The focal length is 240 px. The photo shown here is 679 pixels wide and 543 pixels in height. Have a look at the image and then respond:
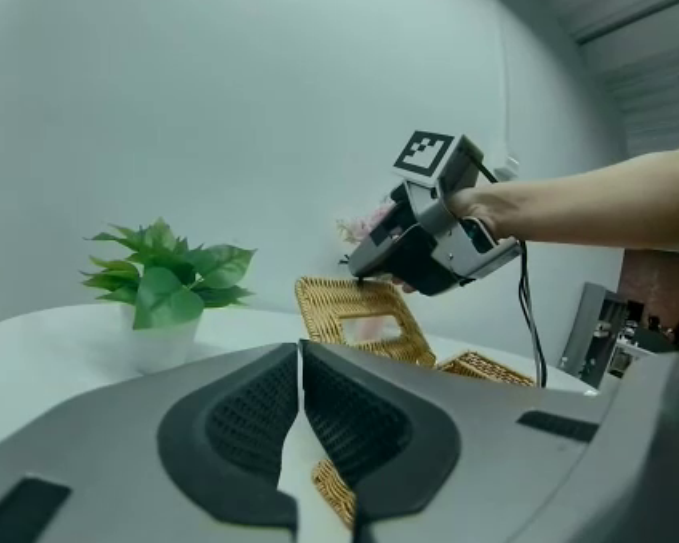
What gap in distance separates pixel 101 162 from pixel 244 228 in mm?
404

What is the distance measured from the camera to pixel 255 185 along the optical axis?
1.675ft

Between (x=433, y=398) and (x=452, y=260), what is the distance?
181 mm

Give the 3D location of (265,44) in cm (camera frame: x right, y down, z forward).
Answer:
(-17.0, -56.8, 42.6)

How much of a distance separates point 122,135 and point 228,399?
66.7 centimetres

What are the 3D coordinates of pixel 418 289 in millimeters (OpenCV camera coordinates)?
(94, 22, 290)

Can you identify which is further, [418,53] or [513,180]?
[513,180]

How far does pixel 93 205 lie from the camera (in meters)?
0.391

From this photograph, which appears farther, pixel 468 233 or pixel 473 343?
pixel 473 343

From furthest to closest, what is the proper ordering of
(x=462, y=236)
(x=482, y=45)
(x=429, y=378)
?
(x=482, y=45), (x=462, y=236), (x=429, y=378)

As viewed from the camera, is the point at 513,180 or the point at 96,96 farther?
the point at 513,180

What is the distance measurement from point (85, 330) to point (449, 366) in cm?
53.8

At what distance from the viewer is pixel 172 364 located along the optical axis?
25.7 cm

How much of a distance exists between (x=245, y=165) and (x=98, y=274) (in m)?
0.402

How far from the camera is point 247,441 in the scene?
7.5cm

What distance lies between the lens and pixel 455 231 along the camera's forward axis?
22.5 centimetres

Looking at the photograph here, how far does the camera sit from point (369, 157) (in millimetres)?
583

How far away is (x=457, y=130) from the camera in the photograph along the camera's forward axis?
25.81 inches

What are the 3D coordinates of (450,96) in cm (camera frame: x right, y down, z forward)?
(37.5, -52.9, 62.5)

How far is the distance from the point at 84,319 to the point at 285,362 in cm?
40.9

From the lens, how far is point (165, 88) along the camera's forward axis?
14.98 inches

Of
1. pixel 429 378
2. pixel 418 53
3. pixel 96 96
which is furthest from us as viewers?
pixel 418 53

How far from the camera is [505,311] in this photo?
89.9 cm
